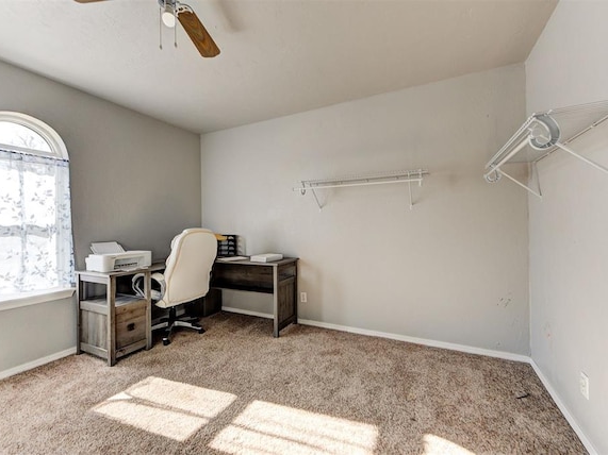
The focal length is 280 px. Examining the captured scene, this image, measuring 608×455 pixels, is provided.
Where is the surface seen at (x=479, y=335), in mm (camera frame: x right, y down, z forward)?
(1526, 940, 2405)

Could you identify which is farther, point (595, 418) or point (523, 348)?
point (523, 348)

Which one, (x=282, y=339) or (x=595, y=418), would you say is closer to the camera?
(x=595, y=418)

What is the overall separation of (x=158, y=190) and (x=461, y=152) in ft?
10.8

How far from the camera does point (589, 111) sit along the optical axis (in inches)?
47.4

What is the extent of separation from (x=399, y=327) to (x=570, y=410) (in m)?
1.28

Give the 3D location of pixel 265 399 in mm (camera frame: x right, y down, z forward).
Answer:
(-253, 1132, 1808)

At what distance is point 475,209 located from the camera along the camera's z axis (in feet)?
7.91

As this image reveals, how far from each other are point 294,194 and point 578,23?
247 cm

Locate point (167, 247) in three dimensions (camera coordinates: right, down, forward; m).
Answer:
(-1.72, 0.25, 3.45)

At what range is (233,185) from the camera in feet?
12.1

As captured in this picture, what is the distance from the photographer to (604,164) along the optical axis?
49.9 inches

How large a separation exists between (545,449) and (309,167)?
9.12 ft

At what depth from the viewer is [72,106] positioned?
2.53m

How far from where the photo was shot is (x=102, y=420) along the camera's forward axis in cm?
161

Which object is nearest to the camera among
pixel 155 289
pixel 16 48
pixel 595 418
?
pixel 595 418

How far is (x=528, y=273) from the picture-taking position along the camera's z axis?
2245mm

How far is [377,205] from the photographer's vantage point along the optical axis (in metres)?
2.80

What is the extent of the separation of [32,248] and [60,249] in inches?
7.2

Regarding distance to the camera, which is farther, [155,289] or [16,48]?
[155,289]

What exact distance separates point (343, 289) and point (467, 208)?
143 centimetres

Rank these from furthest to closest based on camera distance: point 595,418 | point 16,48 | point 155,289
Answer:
point 155,289, point 16,48, point 595,418

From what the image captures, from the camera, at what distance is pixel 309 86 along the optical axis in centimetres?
260
